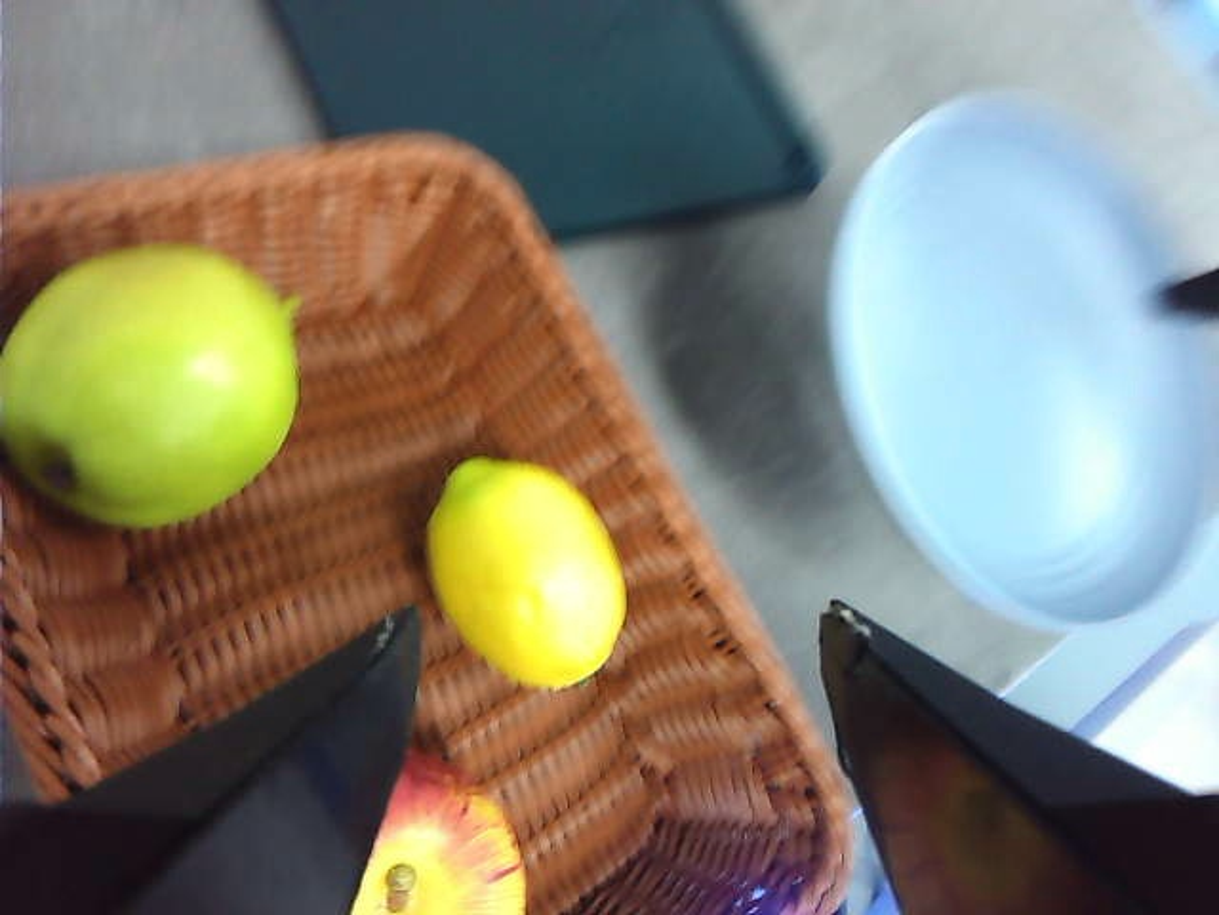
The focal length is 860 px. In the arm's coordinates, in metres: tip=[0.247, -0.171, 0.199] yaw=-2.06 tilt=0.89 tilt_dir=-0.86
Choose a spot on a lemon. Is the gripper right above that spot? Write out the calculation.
Lemon: pixel (528, 574)
Where the gripper would land: (393, 769)
Gap right in the image: about 0.023 m
Gap up in the image: about 0.050 m
Image right, in the arm's axes = (cos(yaw), sin(yaw)) = (cos(-2.06), sin(-2.06)) = (-0.470, -0.883)
Image up, in the arm's axes = (-sin(yaw), cos(yaw)) = (0.883, -0.470)
Move = gap right * image right + gap up * image up = 0.023 * (-0.470, -0.883) + 0.050 * (0.883, -0.470) = (0.033, -0.044) m
Goal = tip + move = (0.247, -0.171) + (0.033, -0.044) = (0.280, -0.215) m
Length of the move = sqrt(0.033^2 + (-0.044)^2) = 0.055 m
Lined up (within 0.02 m)? 0.055 >= 0.02, so no
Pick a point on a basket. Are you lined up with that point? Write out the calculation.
Basket: pixel (705, 631)
Where the gripper would land: (393, 769)
Gap right in the image: about 0.092 m
Gap up in the image: about 0.042 m
Image right, in the arm's axes = (cos(yaw), sin(yaw)) = (cos(-2.06), sin(-2.06)) = (-0.470, -0.883)
Image up, in the arm's axes = (-sin(yaw), cos(yaw)) = (0.883, -0.470)
Move = gap right * image right + gap up * image up = 0.092 * (-0.470, -0.883) + 0.042 * (0.883, -0.470) = (-0.006, -0.101) m
Goal = tip + move = (0.247, -0.171) + (-0.006, -0.101) = (0.241, -0.272) m
Length of the move = sqrt((-0.006)^2 + (-0.101)^2) = 0.101 m
Lined up (within 0.02 m)? 0.101 >= 0.02, so no
